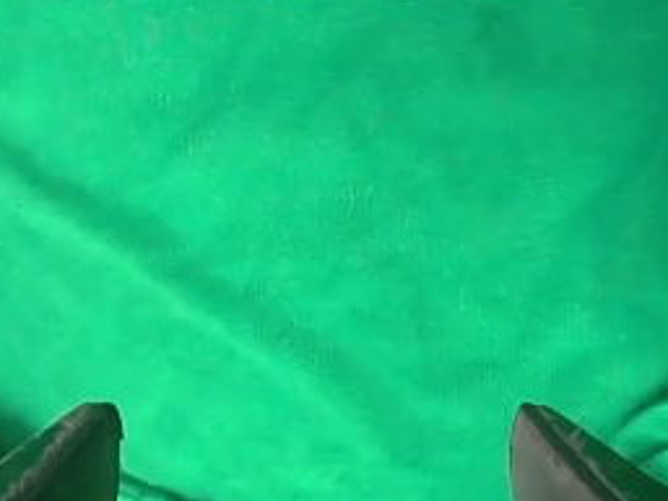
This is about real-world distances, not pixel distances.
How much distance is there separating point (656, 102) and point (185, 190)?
125mm

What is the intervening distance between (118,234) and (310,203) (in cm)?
8.0

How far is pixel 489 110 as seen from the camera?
0.561ft

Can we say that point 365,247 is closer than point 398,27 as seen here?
No

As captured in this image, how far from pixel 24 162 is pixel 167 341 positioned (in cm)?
6.7

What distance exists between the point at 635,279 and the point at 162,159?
122 millimetres

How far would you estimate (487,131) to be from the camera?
0.569 feet

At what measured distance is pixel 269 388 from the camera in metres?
0.256

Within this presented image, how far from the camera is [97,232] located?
0.280 metres

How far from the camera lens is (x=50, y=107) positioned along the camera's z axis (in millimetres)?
269

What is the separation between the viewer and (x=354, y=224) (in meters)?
0.207

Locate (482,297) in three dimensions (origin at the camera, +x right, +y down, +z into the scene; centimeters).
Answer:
(2.8, 0.9, 19.1)

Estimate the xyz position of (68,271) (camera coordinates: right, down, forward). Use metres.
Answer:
(-0.079, 0.006, 0.304)

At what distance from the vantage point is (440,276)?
0.197 m

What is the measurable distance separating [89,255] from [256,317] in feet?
0.227

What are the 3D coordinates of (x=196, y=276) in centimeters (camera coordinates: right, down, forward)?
(-3.5, 0.7, 25.7)

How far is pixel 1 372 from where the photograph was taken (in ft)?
1.237

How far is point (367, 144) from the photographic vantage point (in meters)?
0.195

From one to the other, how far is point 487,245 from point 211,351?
4.16 inches
